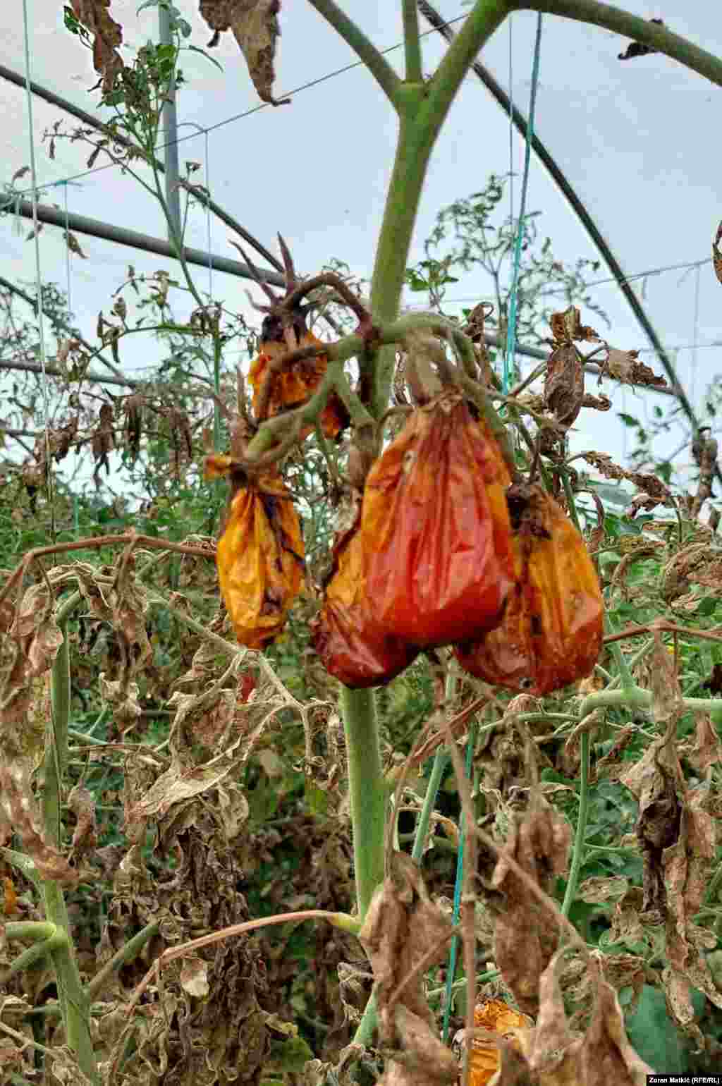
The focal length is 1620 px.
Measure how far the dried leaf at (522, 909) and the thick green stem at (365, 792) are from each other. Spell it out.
Five inches.
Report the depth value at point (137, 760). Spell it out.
Thirty-three inches.
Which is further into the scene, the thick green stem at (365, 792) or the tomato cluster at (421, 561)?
The thick green stem.
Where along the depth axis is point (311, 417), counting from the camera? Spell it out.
Twenty-two inches.
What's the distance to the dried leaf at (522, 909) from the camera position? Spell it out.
Twenty-one inches.
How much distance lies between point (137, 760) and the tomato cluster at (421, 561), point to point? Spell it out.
Fourteen inches.
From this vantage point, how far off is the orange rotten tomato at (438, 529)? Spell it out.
Twenty-one inches.
